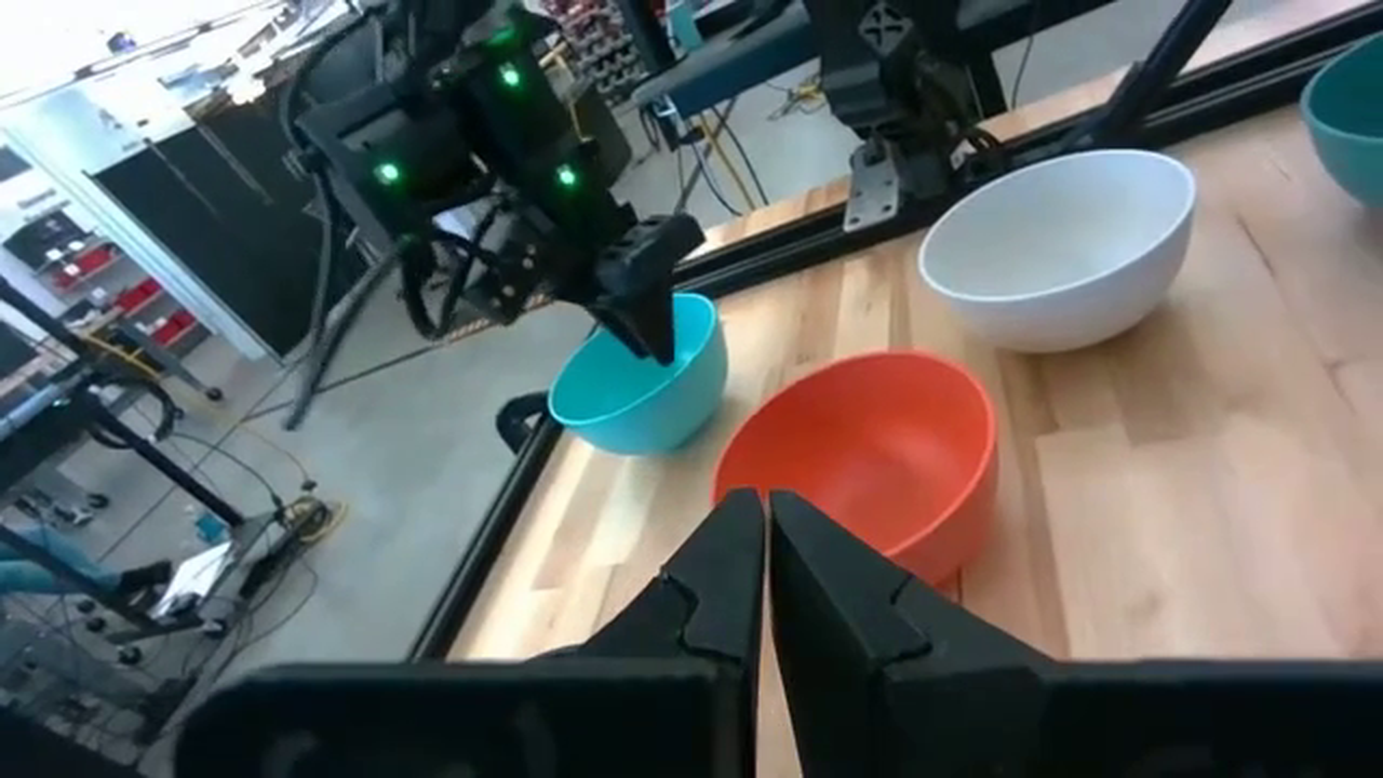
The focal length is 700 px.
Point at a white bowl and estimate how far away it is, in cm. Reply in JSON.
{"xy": [1053, 251], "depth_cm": 47.1}
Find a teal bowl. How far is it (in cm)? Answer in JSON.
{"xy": [1343, 98], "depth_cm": 38.5}
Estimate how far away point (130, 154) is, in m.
4.129
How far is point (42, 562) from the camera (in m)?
2.437
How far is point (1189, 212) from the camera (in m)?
0.353
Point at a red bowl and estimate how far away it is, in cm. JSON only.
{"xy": [871, 439], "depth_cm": 41.6}
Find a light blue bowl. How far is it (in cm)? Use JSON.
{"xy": [621, 420], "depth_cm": 49.5}
